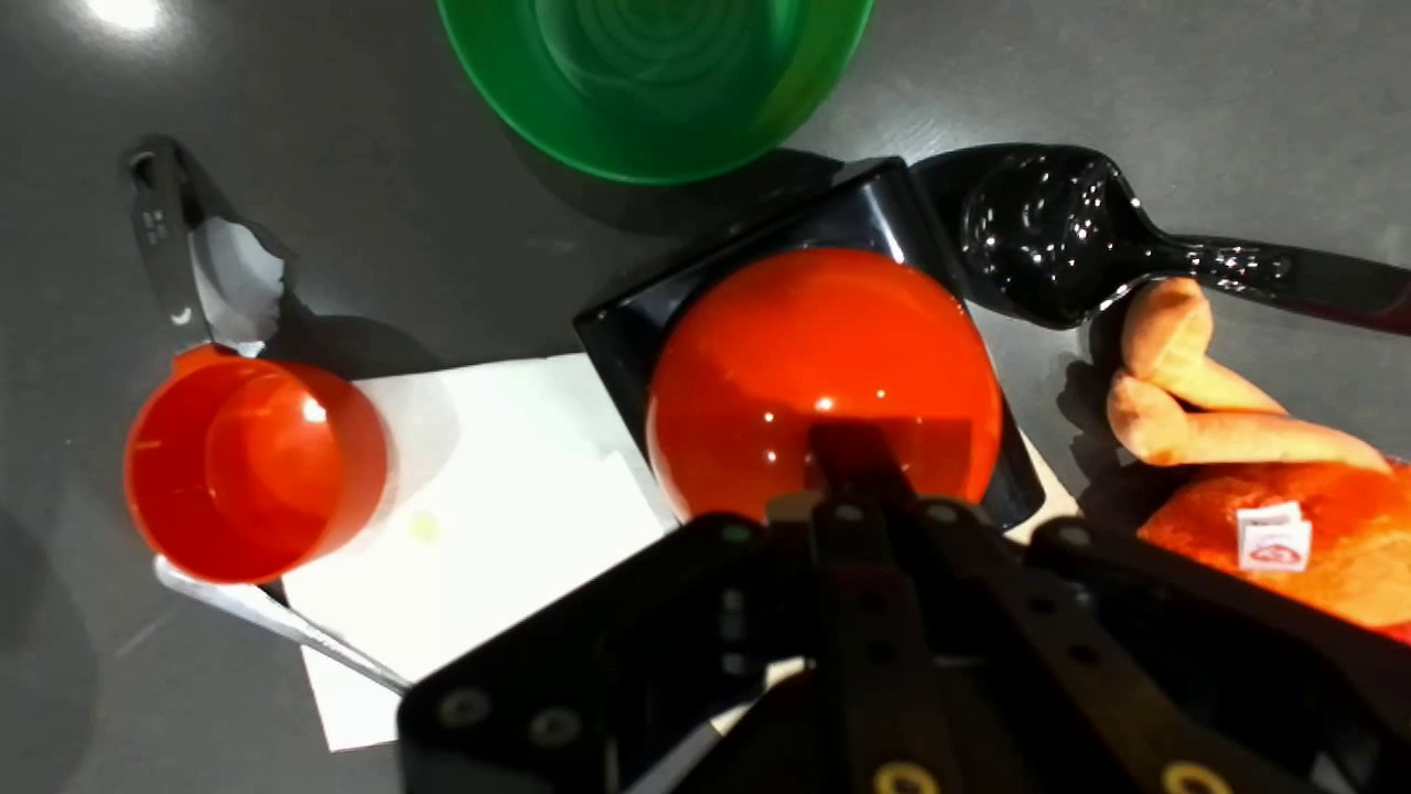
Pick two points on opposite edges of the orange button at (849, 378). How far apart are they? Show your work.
Physical size ≈ 8.2 cm
Edge pixels: (648, 395), (992, 367)
Apparent size = √((992 − 648)² + (395 − 367)²) = 345 px
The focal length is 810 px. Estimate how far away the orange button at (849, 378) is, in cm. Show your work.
Distance = focal length × physical size ÷ apparent size = 810 × 8.2 ÷ 345 = 19.3 cm
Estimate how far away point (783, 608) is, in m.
0.12
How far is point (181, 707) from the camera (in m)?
0.33
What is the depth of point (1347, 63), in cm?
26.5
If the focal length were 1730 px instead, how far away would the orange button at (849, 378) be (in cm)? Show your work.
Distance = focal length × physical size ÷ apparent size = 1730 × 8.2 ÷ 345 = 41.1 cm
